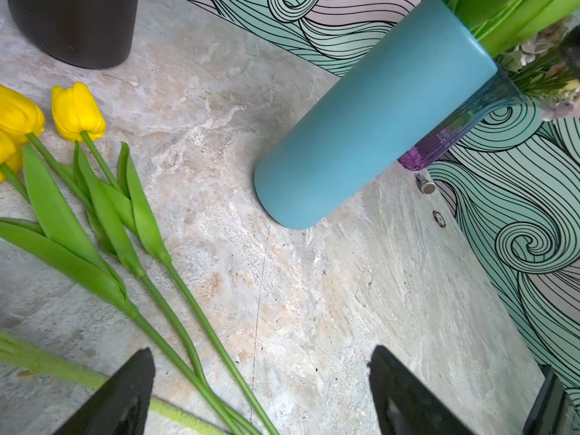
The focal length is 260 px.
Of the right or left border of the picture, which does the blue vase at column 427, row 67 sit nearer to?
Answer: right
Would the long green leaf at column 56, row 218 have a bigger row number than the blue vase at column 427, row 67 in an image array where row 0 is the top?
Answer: yes
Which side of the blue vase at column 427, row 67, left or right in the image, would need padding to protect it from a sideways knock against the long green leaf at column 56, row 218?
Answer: left
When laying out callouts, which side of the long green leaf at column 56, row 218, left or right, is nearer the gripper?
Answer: right
